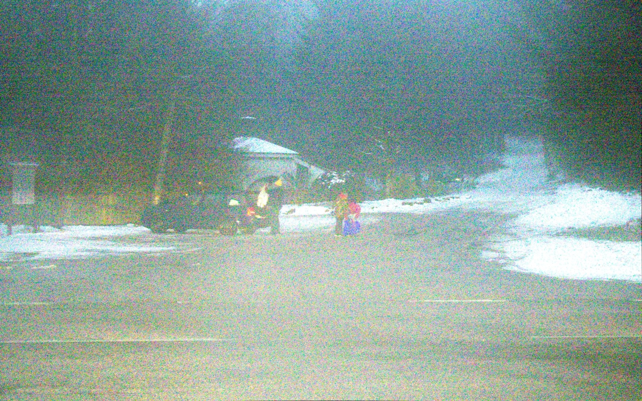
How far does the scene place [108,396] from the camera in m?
8.35

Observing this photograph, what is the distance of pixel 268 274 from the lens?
66.5 ft

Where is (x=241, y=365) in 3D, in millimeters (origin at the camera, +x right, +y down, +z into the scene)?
(-641, 1399, 9557)

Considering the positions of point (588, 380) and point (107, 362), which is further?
point (107, 362)

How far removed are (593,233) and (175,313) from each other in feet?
86.9

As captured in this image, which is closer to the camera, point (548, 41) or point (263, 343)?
point (263, 343)

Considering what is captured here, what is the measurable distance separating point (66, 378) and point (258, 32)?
34813 millimetres

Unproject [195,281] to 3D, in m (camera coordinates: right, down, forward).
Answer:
(-1.98, 1.35, 18.41)

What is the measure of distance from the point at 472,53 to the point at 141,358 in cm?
6131

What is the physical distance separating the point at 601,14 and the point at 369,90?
90.1 ft

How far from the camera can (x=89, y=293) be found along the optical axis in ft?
53.2

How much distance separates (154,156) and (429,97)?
2849cm

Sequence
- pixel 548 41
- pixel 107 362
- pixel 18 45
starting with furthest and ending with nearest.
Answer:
1. pixel 548 41
2. pixel 18 45
3. pixel 107 362

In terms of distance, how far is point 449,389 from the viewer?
8619 mm

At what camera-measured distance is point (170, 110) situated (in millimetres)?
43702

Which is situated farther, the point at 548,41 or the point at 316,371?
the point at 548,41

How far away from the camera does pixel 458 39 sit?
6841 centimetres

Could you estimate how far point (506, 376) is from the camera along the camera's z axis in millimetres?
9236

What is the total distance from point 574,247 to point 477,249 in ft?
10.9

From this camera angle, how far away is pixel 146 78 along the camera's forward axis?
36.0 meters

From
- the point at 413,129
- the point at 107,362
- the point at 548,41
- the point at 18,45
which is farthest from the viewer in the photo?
the point at 413,129

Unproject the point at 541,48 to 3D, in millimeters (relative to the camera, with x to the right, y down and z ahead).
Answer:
(7455, -4919, 38412)

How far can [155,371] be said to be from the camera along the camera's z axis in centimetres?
934
